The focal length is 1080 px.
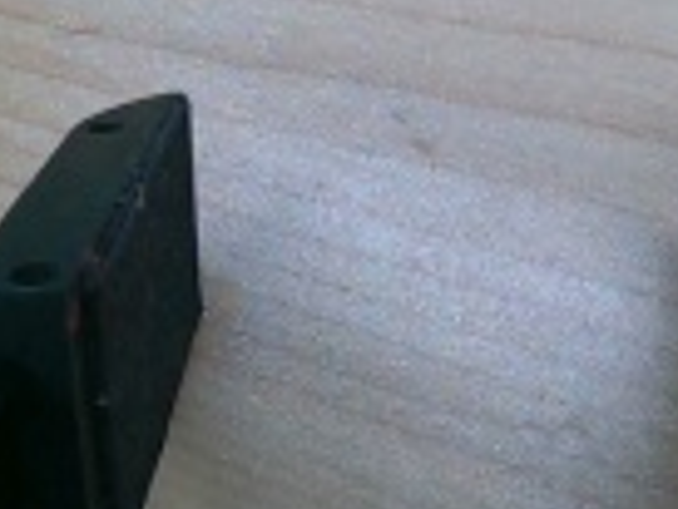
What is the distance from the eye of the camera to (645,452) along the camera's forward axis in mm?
102

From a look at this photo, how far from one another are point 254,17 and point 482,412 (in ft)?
0.171

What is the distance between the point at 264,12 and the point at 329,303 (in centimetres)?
3.7

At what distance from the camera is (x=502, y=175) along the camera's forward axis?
0.114 meters

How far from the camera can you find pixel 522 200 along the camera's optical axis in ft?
0.370

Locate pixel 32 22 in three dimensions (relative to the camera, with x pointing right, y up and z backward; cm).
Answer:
(-3.5, 2.7, -12.4)

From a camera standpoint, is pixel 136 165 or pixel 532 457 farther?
pixel 532 457

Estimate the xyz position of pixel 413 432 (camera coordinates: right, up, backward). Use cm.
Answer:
(0.7, -1.7, -10.3)

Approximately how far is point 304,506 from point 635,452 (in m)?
0.031

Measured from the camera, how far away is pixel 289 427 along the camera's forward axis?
0.342ft

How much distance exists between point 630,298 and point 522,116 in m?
0.023

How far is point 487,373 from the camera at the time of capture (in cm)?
10.5

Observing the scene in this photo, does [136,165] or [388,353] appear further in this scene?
[388,353]

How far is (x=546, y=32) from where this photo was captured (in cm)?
12.1

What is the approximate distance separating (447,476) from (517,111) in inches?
1.60

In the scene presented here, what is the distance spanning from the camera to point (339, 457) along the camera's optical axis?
0.337 ft

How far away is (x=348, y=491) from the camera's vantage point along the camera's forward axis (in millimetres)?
101

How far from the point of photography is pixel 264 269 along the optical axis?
0.363 ft

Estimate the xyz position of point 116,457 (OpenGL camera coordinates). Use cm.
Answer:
(-1.4, -1.3, -7.3)

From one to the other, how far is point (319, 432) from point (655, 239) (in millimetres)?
40
